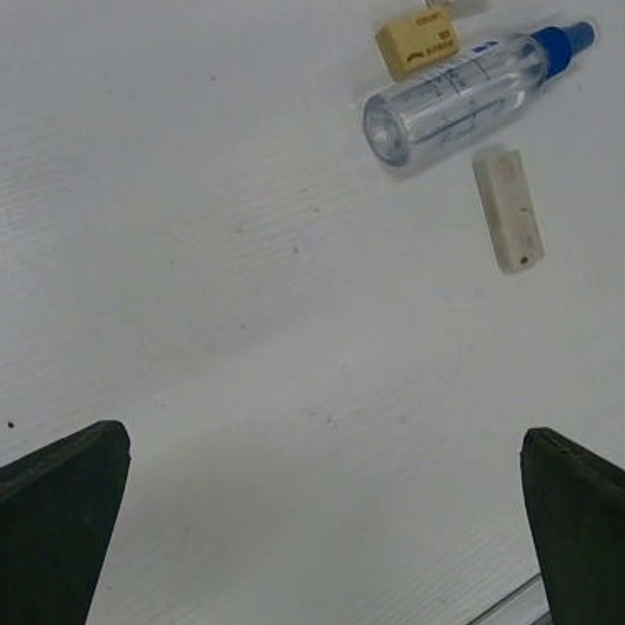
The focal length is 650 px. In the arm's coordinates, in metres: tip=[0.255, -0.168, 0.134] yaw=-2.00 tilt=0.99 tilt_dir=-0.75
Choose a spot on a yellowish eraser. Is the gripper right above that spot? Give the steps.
Yellowish eraser: at (415, 40)
Where the gripper would land: (199, 416)
Error right in the picture ≈ 0.087 m
Error up in the picture ≈ 0.162 m
Picture right, in the arm's axes = (cos(yaw), sin(yaw)) = (cos(-2.00), sin(-2.00)) = (-0.416, -0.909)
Picture up, in the arm's axes = (-sin(yaw), cos(yaw)) = (0.909, -0.416)
Move = error right × picture right + error up × picture up = 0.087 × (-0.416, -0.909) + 0.162 × (0.909, -0.416) = (0.111, -0.146) m
Goal = tip + move = (0.255, -0.168) + (0.111, -0.146) = (0.366, -0.314) m
Distance to move = √(0.111² + (-0.146)²) = 0.183 m
Lined up (within 0.02 m)? 0.183 ≥ 0.02, so no
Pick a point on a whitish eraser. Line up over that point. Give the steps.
Whitish eraser: at (502, 177)
Where the gripper would land: (199, 416)
Error right in the picture ≈ 0.136 m
Error up in the picture ≈ 0.109 m
Picture right, in the arm's axes = (cos(yaw), sin(yaw)) = (cos(-2.00), sin(-2.00)) = (-0.416, -0.909)
Picture up, in the arm's axes = (-sin(yaw), cos(yaw)) = (0.909, -0.416)
Move = error right × picture right + error up × picture up = 0.136 × (-0.416, -0.909) + 0.109 × (0.909, -0.416) = (0.043, -0.169) m
Goal = tip + move = (0.255, -0.168) + (0.043, -0.169) = (0.298, -0.337) m
Distance to move = √(0.043² + (-0.169)²) = 0.174 m
Lined up already (within 0.02 m)? 0.174 ≥ 0.02, so no
